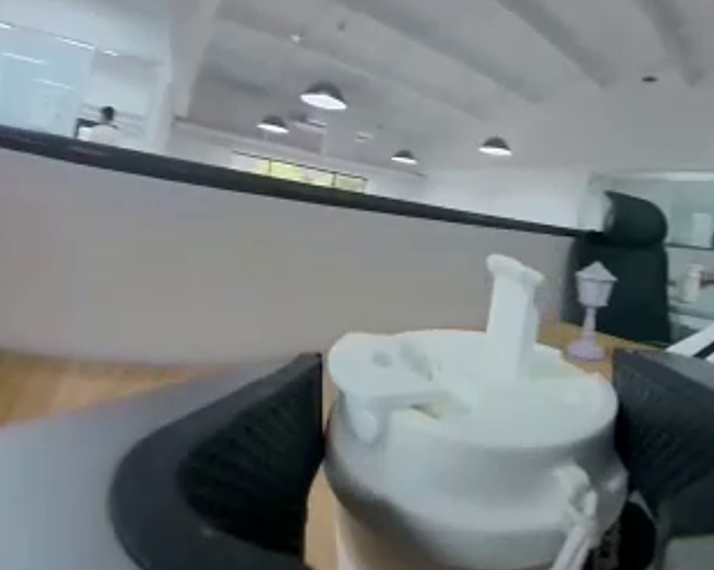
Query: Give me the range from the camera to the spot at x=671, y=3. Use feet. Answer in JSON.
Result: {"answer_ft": 6.5}
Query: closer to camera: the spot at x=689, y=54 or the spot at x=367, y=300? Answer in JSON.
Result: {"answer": "spot at x=367, y=300"}
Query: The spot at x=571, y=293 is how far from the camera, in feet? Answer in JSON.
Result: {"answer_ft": 3.0}
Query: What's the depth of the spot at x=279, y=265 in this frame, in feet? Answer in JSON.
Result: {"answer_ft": 1.8}
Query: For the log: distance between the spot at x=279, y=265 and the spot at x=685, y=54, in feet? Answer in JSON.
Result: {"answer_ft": 18.9}
